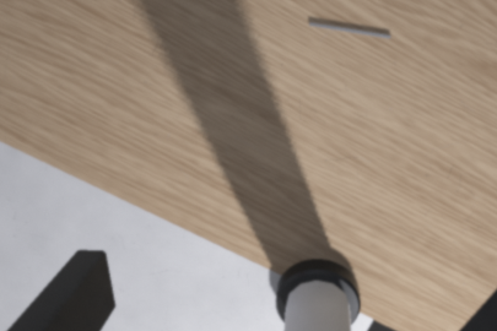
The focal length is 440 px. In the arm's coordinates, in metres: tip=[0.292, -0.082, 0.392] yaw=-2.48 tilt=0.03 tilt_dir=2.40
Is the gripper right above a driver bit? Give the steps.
Driver bit: at (350, 30)
Where the gripper would land: (323, 40)
Gap right in the picture ≈ 0.023 m
Gap up in the picture ≈ 0.010 m
Picture right, in the arm's axes = (cos(yaw), sin(yaw)) = (cos(-2.48), sin(-2.48)) = (-0.789, -0.614)
Picture up, in the arm's axes = (-sin(yaw), cos(yaw)) = (0.614, -0.789)
Move = gap right × picture right + gap up × picture up = 0.023 × (-0.789, -0.614) + 0.010 × (0.614, -0.789) = (-0.012, -0.022) m
Goal = tip + move = (0.292, -0.082) + (-0.012, -0.022) = (0.280, -0.104) m
Distance to move = √((-0.012)² + (-0.022)²) = 0.025 m
Lined up (within 0.02 m)? 0.025 ≥ 0.02, so no
